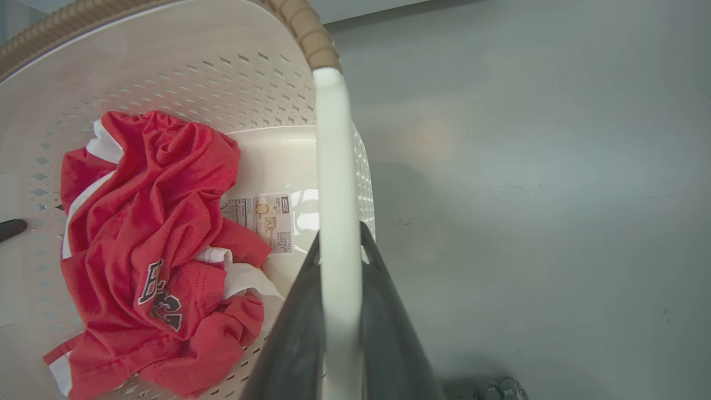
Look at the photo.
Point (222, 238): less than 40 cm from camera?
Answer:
Yes.
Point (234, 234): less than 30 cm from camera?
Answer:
Yes.
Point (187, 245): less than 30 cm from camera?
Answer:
Yes.
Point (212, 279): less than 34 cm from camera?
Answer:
Yes.
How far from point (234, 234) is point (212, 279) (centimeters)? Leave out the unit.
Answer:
4.2
